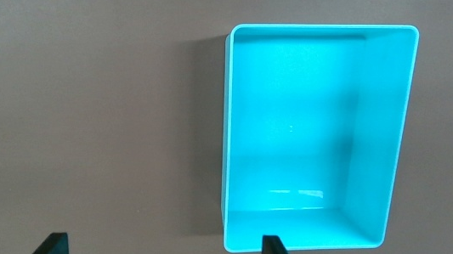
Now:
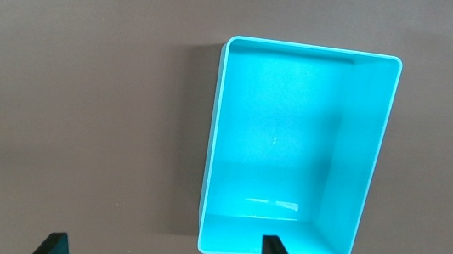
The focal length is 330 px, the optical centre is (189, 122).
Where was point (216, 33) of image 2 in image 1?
[218, 25]
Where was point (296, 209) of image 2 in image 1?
[321, 196]
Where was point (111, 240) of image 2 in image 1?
[136, 248]
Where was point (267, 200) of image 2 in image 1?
[290, 191]
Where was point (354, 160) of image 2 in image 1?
[378, 139]
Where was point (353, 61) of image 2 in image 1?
[365, 36]
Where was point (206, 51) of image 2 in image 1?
[209, 44]
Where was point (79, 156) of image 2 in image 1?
[94, 166]
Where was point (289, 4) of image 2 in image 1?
out of view
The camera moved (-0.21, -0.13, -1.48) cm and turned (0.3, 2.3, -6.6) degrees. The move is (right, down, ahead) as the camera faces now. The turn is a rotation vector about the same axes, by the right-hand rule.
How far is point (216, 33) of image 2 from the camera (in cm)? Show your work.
In image 1: (218, 25)
Lens distortion: small
Without the rotation = (218, 25) rotated by (-0.3, -2.3, 6.6) degrees = (215, 30)
Parallax in y = 30 - 33 = -3 px, too small to triangulate
Estimated depth ≈ 50.8 cm
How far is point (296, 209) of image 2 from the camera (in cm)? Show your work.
In image 1: (321, 196)
Lens distortion: small
Without the rotation = (321, 196) rotated by (-0.3, -2.3, 6.6) degrees = (297, 210)
Parallax in x = 297 - 296 = 1 px, too small to triangulate
Estimated depth ≈ 58.5 cm
